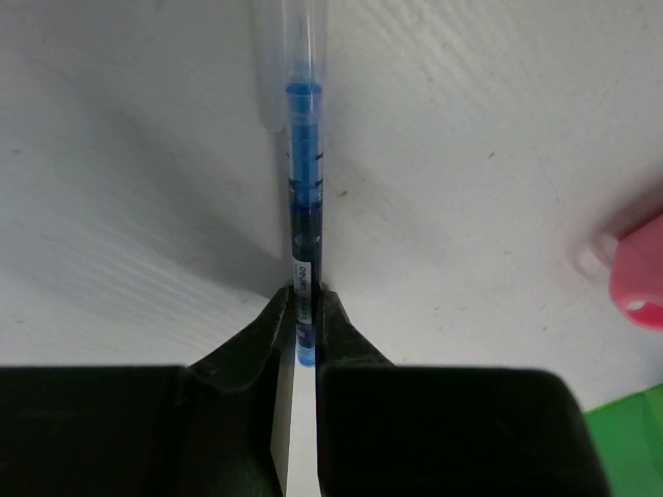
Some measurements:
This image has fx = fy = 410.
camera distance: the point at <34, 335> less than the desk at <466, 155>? no
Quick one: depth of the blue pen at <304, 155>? 108 millimeters
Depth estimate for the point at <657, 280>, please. 125 millimeters
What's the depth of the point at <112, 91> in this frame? 98 millimeters
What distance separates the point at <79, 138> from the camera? 105 millimeters
